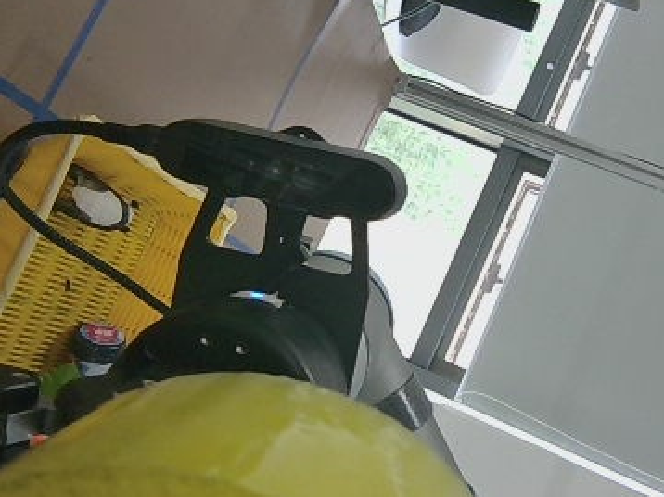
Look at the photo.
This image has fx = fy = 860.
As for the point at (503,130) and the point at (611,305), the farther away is the point at (611,305).
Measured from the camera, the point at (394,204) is 0.30 m away.
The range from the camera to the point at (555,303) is 2.57 m.
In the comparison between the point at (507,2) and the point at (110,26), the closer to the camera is the point at (110,26).
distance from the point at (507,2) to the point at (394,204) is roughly 0.92 m
